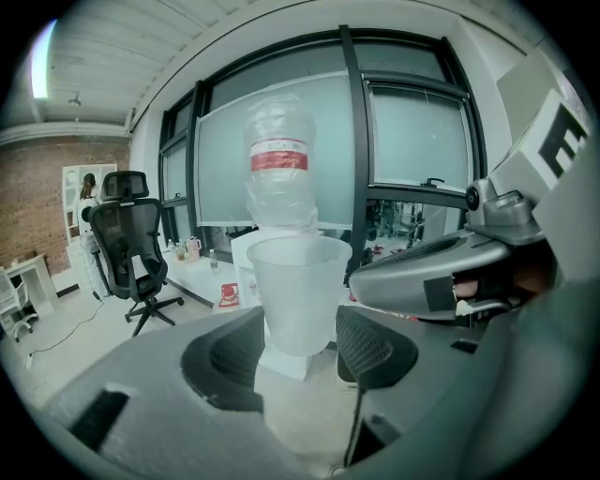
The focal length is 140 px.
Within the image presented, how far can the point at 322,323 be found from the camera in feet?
0.28

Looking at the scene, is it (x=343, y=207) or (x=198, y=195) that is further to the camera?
(x=198, y=195)

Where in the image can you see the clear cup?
[301, 291]

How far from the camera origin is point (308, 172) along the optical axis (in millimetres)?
465

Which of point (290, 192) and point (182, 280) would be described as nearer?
point (290, 192)

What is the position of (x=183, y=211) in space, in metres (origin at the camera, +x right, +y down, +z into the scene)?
(-1.602, -0.363, 1.586)

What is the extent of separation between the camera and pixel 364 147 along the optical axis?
2.404ft

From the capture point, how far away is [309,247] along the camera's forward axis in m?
0.11

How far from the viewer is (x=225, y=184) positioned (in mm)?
1197

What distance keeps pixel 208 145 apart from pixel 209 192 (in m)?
0.50

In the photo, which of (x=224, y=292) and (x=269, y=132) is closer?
(x=269, y=132)

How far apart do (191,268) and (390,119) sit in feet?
6.72

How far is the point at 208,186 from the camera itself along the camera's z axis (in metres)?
1.27

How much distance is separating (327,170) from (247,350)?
3.249ft

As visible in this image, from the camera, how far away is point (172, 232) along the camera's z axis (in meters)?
1.71

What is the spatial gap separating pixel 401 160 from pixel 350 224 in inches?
21.87

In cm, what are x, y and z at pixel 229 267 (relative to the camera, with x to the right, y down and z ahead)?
(-67.6, 28.0, 123.6)

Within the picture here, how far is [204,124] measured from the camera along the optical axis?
1121mm
